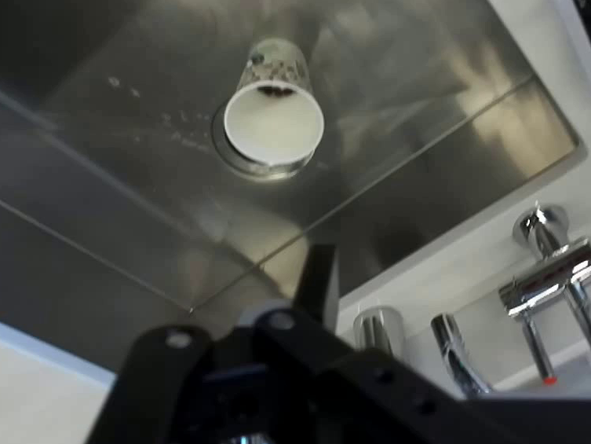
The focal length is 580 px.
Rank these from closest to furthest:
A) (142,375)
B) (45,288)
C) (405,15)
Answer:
(142,375), (405,15), (45,288)

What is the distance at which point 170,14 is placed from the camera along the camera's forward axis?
582mm

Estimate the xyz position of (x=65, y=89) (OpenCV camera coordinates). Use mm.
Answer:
(-235, -139, 637)

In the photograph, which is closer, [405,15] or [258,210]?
[405,15]

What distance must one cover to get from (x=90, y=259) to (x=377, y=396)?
0.756 m

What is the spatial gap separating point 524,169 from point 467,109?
0.420 feet

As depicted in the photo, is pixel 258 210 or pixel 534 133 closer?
pixel 534 133

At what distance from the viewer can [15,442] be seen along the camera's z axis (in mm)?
755

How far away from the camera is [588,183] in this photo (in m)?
0.516

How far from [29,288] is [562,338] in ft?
1.865

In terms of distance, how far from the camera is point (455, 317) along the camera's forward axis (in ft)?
2.047

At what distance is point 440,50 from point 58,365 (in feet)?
1.742

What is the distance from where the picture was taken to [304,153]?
55.6 cm

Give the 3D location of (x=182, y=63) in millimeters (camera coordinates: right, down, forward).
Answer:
(-115, -165, 617)

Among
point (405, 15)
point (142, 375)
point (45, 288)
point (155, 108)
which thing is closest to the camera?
point (142, 375)

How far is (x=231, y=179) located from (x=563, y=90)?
16.00 inches

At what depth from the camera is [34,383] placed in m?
0.680

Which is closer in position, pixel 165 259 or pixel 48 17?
pixel 48 17

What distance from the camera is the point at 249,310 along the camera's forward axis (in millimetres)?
870

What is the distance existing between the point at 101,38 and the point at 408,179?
1.235 feet

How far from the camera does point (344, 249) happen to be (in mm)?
800

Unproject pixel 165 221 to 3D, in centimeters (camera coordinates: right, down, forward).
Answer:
(-16.1, -0.2, 76.4)

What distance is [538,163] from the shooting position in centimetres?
70.3
